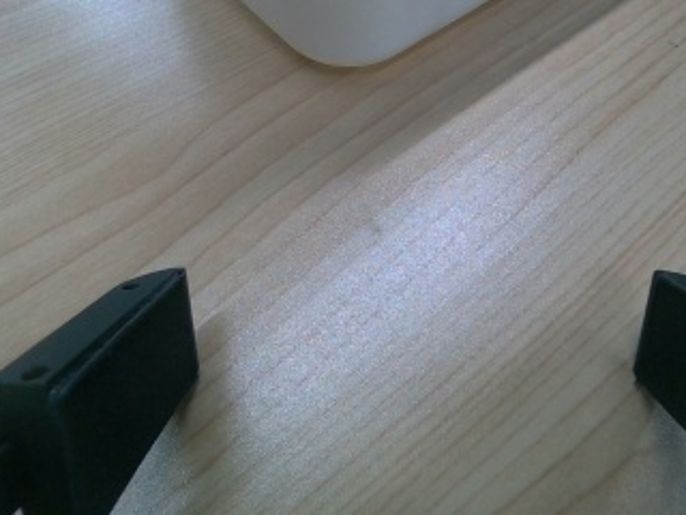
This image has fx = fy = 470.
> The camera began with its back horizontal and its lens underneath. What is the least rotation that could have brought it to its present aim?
27 deg.
